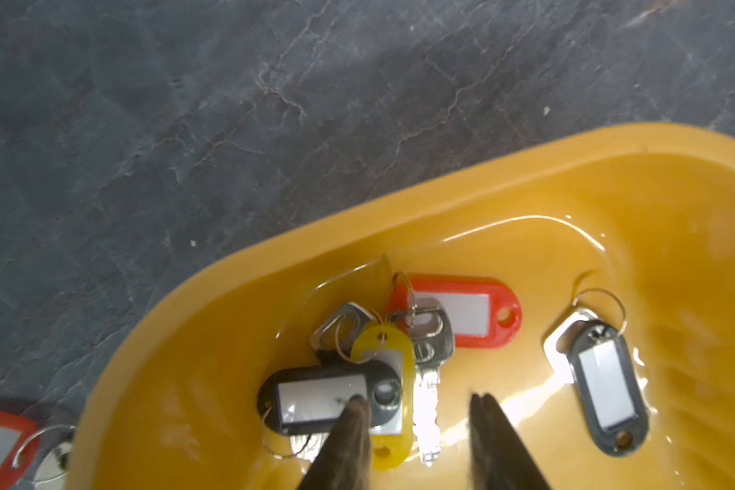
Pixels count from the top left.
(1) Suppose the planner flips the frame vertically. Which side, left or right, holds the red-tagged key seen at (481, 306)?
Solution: right
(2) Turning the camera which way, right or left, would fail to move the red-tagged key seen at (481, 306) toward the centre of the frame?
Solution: left
